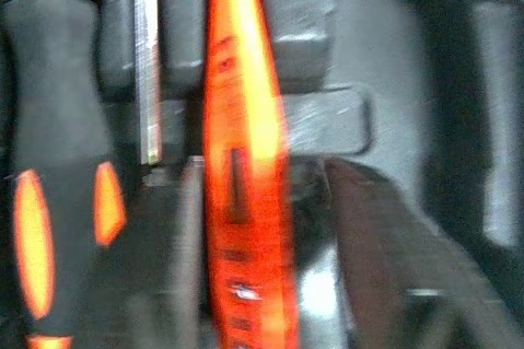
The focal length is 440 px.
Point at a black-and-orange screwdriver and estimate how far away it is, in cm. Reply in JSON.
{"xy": [68, 196], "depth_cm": 10.9}
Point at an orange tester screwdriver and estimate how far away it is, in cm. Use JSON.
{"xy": [245, 142], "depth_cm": 10.7}
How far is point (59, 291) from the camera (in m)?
0.11
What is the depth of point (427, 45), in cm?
13.7
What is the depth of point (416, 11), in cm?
13.9
